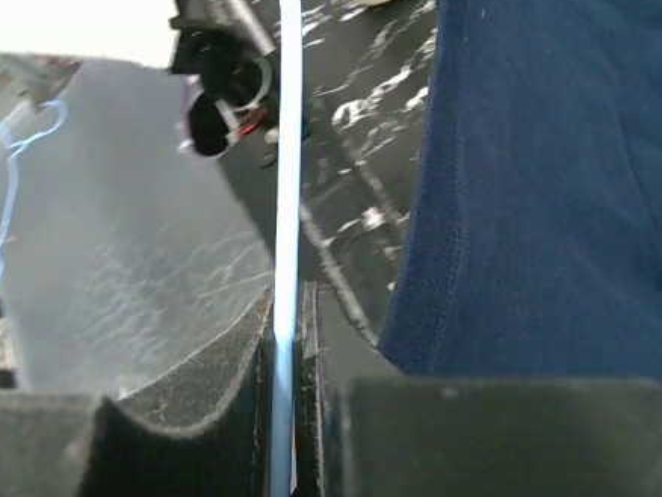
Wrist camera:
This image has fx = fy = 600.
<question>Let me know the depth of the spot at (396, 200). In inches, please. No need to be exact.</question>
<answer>22</answer>
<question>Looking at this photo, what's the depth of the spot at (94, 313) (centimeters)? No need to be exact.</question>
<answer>70</answer>
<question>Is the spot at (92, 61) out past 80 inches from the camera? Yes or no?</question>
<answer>No.</answer>
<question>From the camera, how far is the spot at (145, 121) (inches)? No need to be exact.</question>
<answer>29</answer>
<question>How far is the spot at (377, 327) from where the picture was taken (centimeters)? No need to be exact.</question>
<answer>53</answer>
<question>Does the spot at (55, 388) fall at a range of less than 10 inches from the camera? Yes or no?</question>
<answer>No.</answer>
